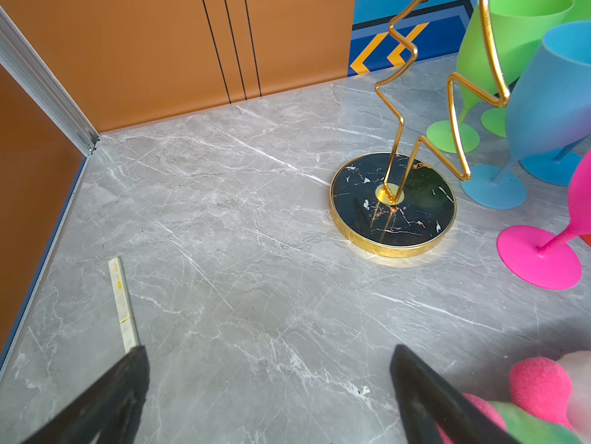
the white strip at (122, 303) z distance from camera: 293mm
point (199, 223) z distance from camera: 362mm
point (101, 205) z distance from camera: 392mm
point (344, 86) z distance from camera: 529mm
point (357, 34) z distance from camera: 522mm
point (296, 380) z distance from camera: 254mm
